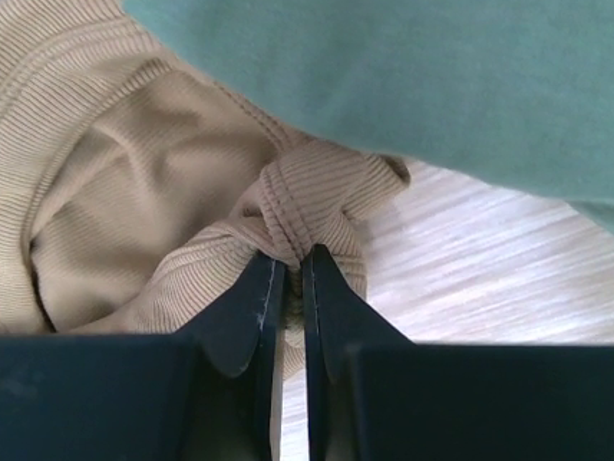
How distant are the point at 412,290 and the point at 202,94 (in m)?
0.09

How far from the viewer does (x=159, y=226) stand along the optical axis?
0.608 feet

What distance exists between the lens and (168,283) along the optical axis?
7.01 inches

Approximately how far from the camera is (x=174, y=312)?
177mm

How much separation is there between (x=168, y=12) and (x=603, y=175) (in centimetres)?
9.4

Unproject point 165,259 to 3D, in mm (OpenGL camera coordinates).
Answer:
(-44, -9, -178)

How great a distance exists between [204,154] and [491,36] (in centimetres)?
9.7

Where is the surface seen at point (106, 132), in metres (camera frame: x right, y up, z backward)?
(-0.062, 0.030, -0.173)

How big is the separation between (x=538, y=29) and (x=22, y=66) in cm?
14.0

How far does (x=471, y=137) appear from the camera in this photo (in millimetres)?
115

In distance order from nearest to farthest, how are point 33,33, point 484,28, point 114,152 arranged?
1. point 484,28
2. point 33,33
3. point 114,152

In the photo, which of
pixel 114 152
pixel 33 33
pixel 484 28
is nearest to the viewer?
pixel 484 28

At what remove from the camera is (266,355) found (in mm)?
91

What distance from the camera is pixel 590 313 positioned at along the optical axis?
0.567ft

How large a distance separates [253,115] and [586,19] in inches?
3.68

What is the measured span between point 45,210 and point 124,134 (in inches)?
1.68

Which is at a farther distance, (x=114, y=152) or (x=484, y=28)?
(x=114, y=152)

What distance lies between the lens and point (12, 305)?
20.8 centimetres

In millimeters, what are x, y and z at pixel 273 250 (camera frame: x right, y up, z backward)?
(-8, -5, -137)

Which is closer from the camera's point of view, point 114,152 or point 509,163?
point 509,163

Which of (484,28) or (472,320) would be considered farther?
(472,320)

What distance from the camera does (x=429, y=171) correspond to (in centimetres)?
16.0

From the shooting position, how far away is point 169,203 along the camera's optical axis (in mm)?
182
